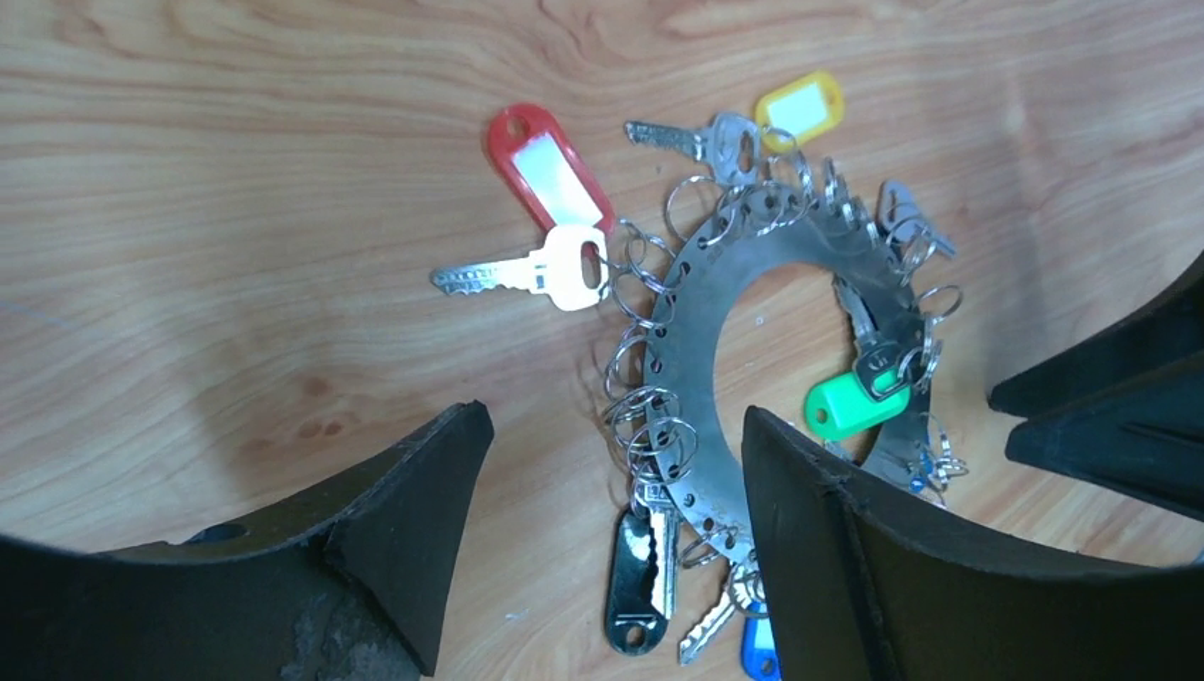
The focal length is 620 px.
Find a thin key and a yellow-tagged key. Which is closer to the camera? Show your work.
Thin key: at (545, 273), depth: about 18.1 cm
Yellow-tagged key: at (800, 109), depth: about 23.0 cm
Comparison: 18.1 < 23.0
Answer: thin key
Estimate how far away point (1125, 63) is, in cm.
35.5
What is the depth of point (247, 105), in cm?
14.8
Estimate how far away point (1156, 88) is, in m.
0.37
